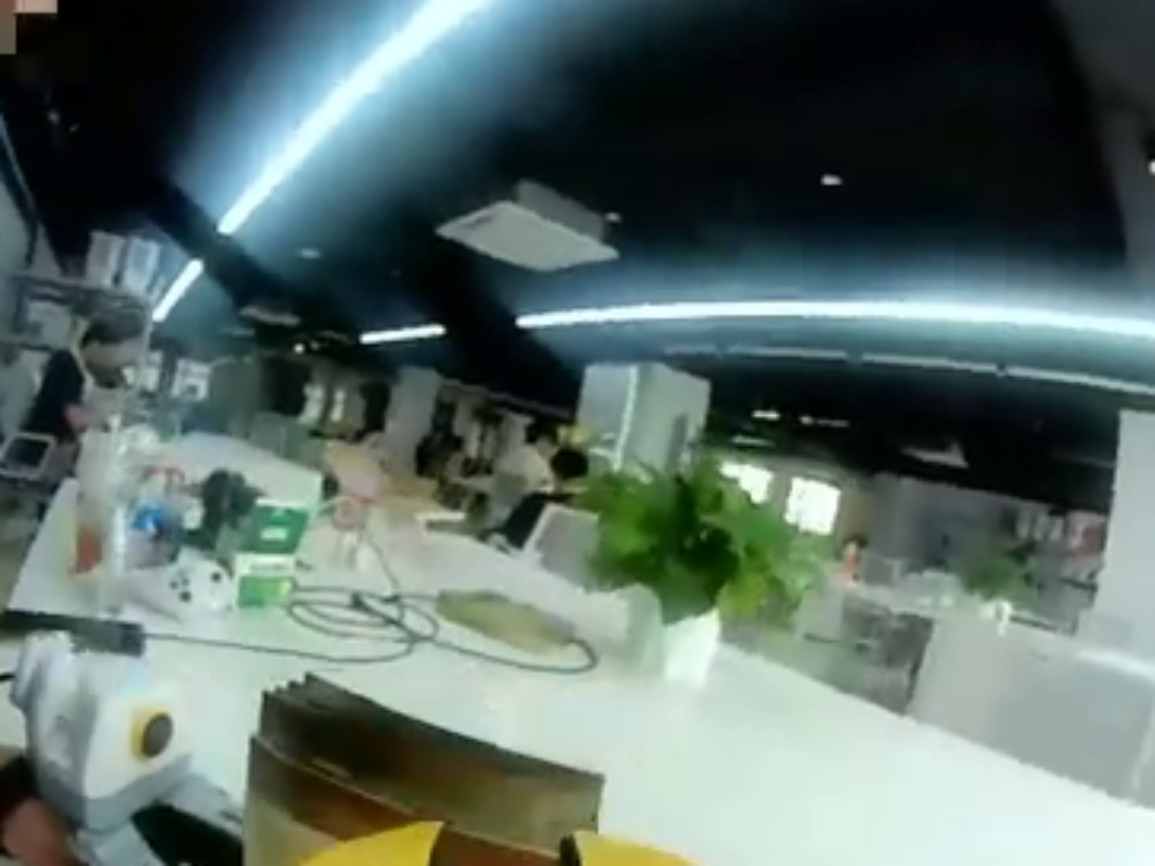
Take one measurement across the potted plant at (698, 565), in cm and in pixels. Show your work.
Actual span ≈ 25.2 cm
Endpoints: (626, 472), (739, 618)
Apparent span = sqrt((739 - 626)^2 + (618 - 472)^2) = 185 px
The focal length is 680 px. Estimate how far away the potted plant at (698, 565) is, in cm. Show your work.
Depth = focal length * actual span / apparent span = 680 * 25.2 / 185 = 92.6 cm
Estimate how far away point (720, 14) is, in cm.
200.0
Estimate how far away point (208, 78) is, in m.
2.877
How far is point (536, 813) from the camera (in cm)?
19.7
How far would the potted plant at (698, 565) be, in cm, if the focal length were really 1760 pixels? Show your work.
Depth = focal length * actual span / apparent span = 1760 * 25.2 / 185 = 239.7 cm
